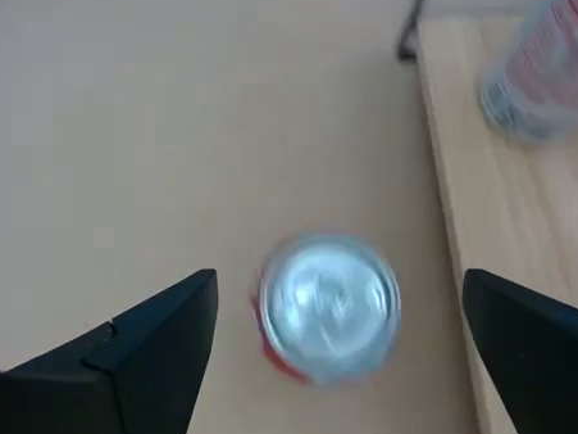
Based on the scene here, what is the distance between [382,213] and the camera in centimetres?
30.2

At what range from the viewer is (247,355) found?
0.265 meters

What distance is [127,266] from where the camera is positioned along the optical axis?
279 mm

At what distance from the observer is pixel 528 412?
3.12 inches

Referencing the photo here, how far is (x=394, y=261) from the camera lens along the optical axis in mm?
291

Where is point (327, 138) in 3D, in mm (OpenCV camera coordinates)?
(30, -61, 319)

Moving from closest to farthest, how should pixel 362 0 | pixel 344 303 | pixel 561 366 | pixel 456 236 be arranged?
pixel 561 366 < pixel 344 303 < pixel 456 236 < pixel 362 0

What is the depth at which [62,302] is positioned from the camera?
0.269 meters

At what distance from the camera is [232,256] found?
0.286m

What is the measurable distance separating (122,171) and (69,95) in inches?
3.08

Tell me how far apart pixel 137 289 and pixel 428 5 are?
0.330 metres

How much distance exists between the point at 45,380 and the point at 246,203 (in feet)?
0.832

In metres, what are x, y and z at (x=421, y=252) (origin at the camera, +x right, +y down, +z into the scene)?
(0.094, 0.025, 0.293)

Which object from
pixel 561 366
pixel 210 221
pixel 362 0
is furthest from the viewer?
pixel 362 0

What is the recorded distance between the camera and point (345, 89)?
33.2 cm

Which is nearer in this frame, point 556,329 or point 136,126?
point 556,329

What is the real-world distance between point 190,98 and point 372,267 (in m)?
0.223

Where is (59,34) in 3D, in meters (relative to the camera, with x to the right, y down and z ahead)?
(-0.185, -0.147, 0.337)

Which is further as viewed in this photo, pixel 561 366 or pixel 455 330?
pixel 455 330

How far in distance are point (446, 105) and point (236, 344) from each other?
20.7 cm

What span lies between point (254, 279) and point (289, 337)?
0.129m

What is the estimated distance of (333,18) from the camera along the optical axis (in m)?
0.351
